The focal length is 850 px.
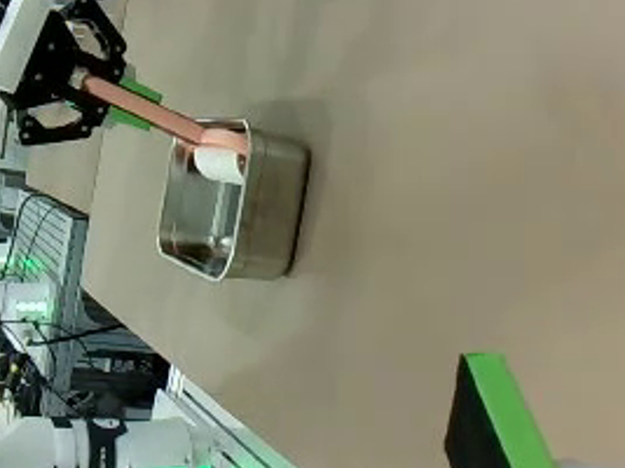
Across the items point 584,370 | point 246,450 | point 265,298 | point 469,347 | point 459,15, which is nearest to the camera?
point 584,370

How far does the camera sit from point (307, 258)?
631 millimetres

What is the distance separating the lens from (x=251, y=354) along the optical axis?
69.4cm

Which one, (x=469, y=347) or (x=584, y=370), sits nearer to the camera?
(x=584, y=370)

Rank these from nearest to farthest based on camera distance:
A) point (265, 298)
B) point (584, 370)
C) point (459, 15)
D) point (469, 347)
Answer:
point (584, 370), point (469, 347), point (459, 15), point (265, 298)

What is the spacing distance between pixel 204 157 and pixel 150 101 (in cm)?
7.4

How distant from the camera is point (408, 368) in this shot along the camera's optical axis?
1.659ft

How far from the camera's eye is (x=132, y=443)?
3.562ft

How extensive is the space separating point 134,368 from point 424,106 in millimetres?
2159

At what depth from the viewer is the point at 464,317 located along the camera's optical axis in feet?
1.526

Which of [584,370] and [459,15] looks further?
[459,15]

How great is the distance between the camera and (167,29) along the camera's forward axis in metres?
1.019

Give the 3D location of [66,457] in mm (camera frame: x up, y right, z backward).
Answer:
(-291, -309, -1031)

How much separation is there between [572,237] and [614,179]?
37 mm

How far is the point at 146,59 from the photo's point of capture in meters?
1.081

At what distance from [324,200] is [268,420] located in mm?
177

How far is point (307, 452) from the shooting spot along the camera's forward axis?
58.9 cm

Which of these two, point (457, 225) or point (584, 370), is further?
point (457, 225)

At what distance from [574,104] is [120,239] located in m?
0.757

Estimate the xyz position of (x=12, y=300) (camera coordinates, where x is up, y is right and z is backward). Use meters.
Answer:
(-0.188, -0.800, -2.181)

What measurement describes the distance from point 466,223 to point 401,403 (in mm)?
116

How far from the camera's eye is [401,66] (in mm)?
557

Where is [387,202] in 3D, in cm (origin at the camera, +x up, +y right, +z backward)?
(2.0, 4.9, -55.1)
